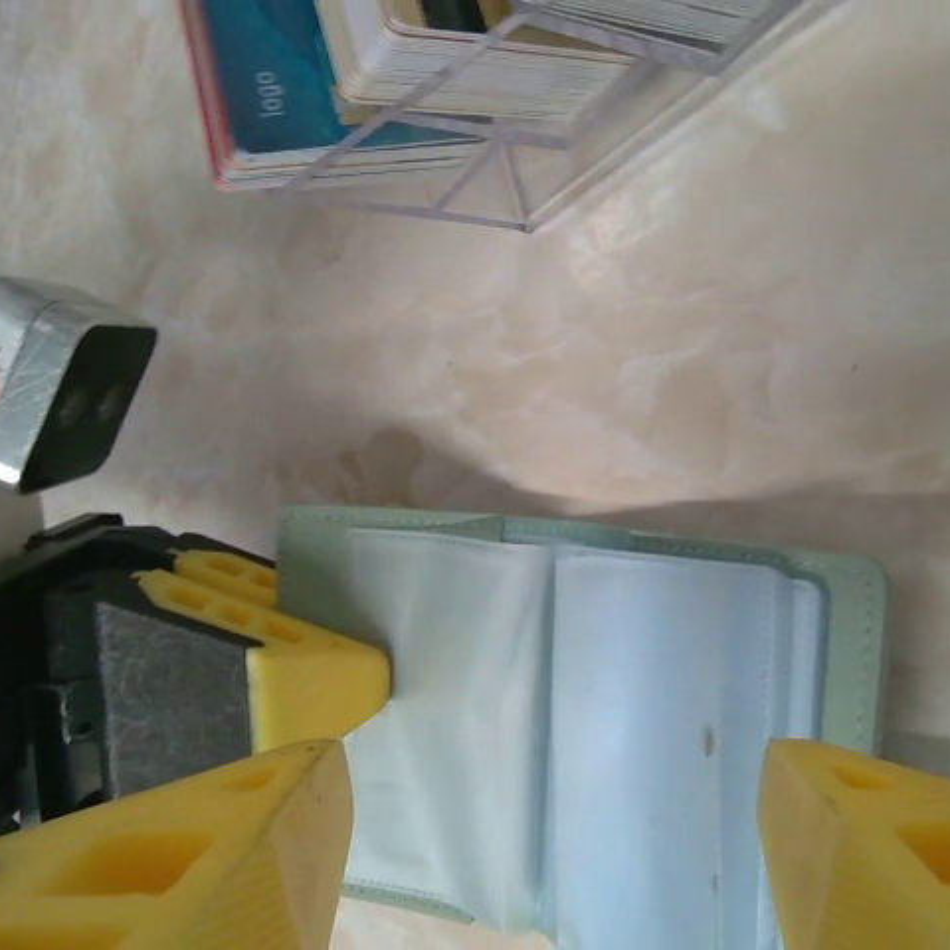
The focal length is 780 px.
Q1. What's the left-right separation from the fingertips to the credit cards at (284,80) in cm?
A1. 5.7 cm left.

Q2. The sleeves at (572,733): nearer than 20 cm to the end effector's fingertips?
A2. Yes.

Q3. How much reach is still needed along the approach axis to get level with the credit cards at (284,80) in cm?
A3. 11.8 cm.

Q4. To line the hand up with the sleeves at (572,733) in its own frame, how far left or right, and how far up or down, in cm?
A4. 0.5 cm right and 6.4 cm down.

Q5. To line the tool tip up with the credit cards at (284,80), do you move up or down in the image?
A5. Up.

